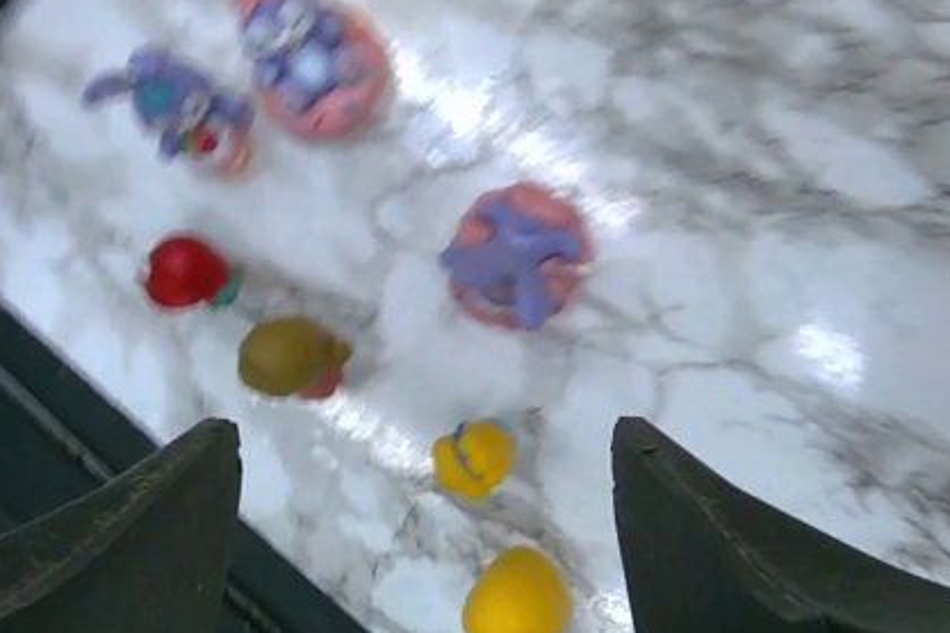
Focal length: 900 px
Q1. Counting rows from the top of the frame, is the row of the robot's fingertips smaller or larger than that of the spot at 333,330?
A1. Larger.

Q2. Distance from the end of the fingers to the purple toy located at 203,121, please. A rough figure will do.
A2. 30 cm.

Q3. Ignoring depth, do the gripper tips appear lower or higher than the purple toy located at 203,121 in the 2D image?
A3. Lower.

